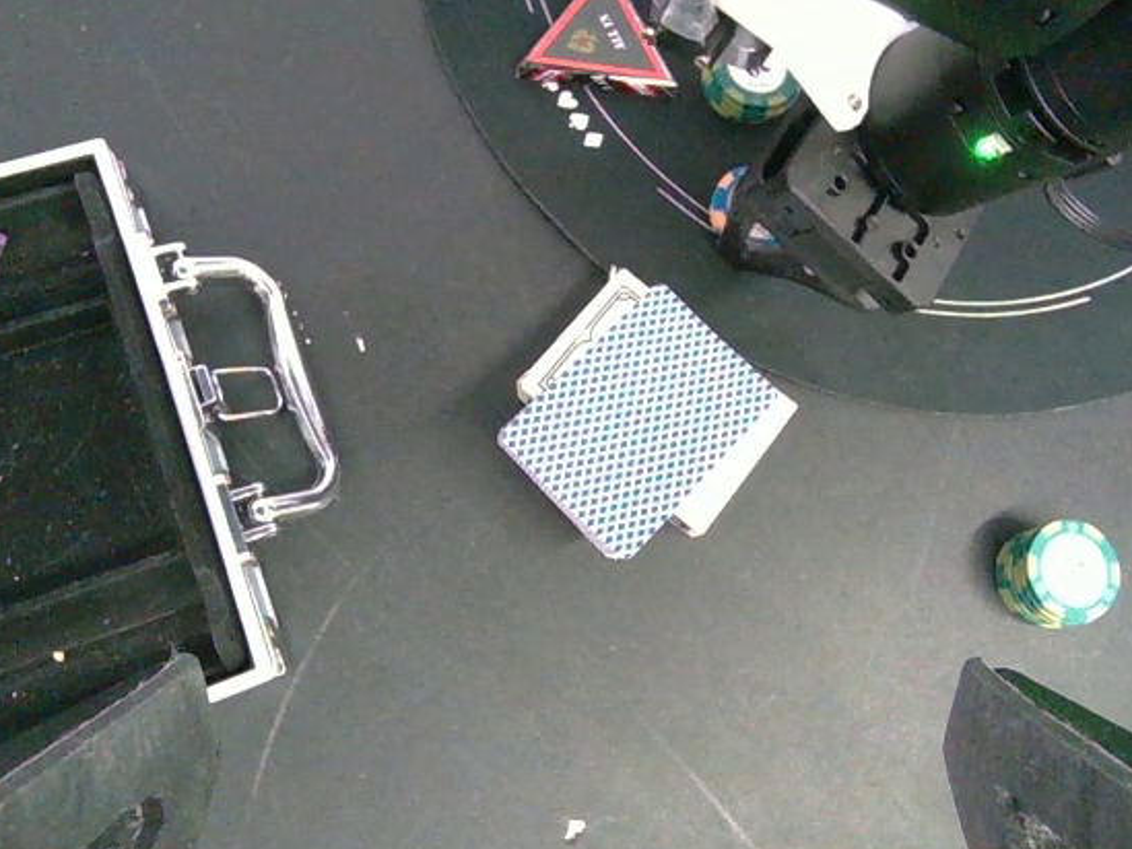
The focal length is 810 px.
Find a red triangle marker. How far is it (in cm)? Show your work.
Pixel: (598, 44)
Edge pixels: (559, 15), (652, 93)
Apparent size = √((652 − 559)² + (93 − 15)²) = 121 px
Physical size ≈ 5.3 cm
Distance from the camera = focal length × physical size / apparent size = 810 × 5.3 / 121 = 35.5 cm
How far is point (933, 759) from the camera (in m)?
0.316
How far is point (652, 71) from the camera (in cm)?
35.0
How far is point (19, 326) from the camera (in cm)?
29.0
